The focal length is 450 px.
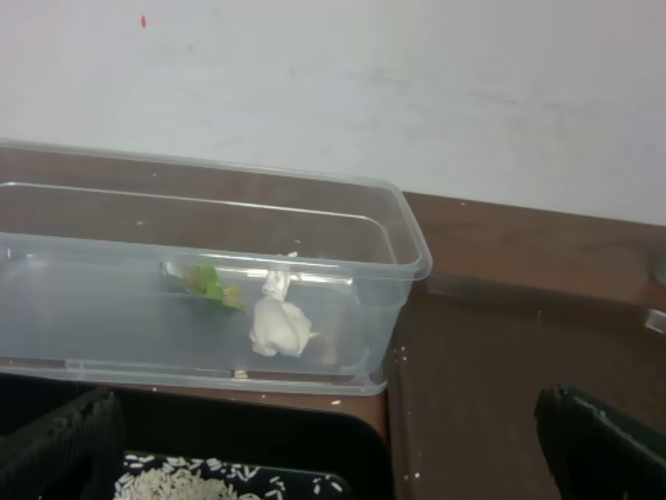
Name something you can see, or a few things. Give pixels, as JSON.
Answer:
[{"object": "clear tub", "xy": [20, 278]}]

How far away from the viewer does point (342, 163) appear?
0.598 metres

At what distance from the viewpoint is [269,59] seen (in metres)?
0.530

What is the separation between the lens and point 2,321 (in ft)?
0.890

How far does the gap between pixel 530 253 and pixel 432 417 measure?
29.8 cm

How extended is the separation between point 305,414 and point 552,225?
0.487 metres

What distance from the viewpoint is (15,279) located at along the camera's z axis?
25.4 cm

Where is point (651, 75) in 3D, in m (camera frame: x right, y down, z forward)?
(0.392, -0.215, 0.554)

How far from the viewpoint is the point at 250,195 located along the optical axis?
366 mm

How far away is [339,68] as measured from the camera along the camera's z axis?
1.764 ft

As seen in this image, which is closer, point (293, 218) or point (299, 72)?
point (293, 218)

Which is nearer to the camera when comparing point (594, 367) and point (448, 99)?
point (594, 367)

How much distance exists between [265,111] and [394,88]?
0.161 metres

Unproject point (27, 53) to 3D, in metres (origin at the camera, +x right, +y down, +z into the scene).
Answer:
(-0.358, -0.229, 0.518)

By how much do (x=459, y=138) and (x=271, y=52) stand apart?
25.9cm

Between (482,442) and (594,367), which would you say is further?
(594,367)

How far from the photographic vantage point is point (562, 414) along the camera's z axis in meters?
0.088

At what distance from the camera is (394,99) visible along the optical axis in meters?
0.558
